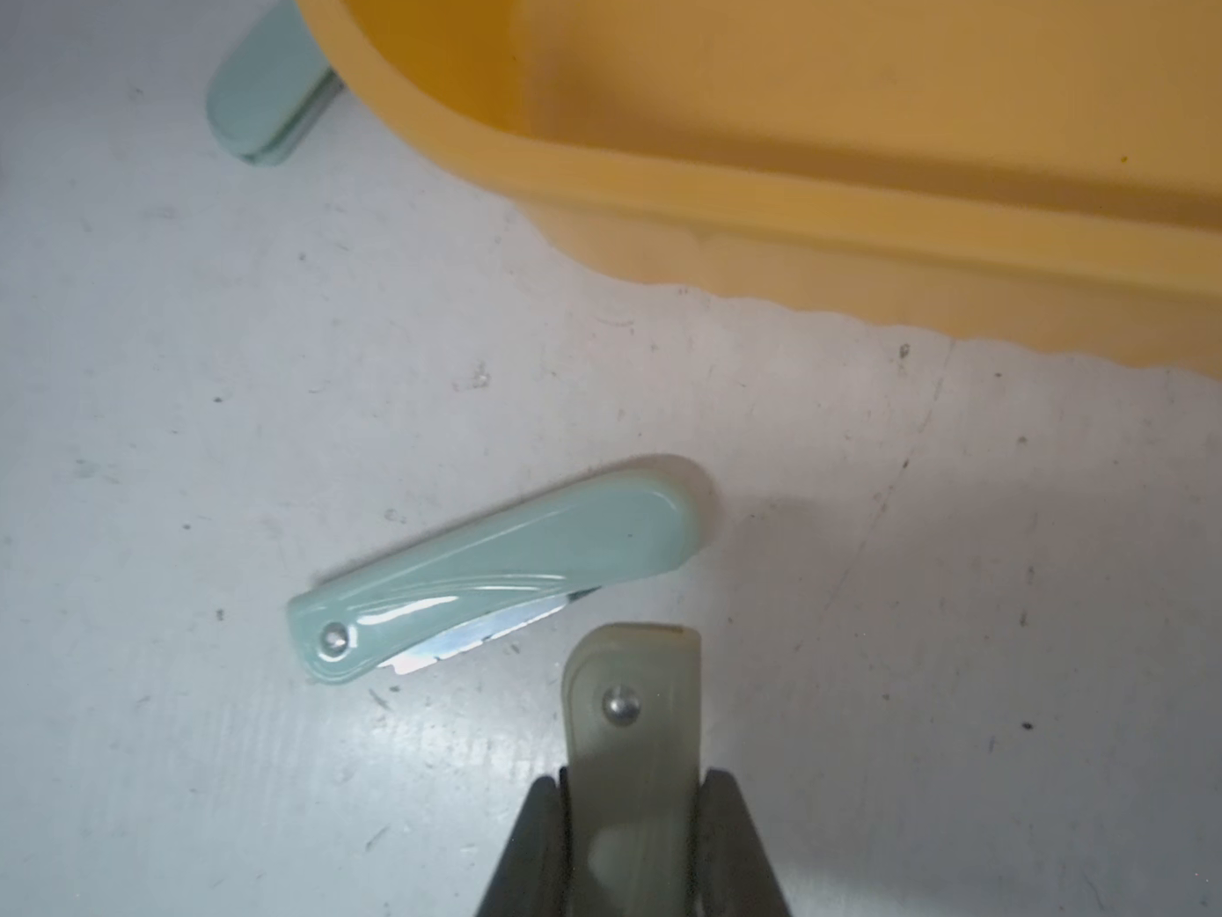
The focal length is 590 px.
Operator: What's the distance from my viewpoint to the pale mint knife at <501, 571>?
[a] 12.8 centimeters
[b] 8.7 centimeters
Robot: a
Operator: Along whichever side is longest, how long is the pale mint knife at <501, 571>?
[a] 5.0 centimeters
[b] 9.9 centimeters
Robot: b
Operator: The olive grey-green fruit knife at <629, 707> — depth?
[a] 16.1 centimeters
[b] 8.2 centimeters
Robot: b
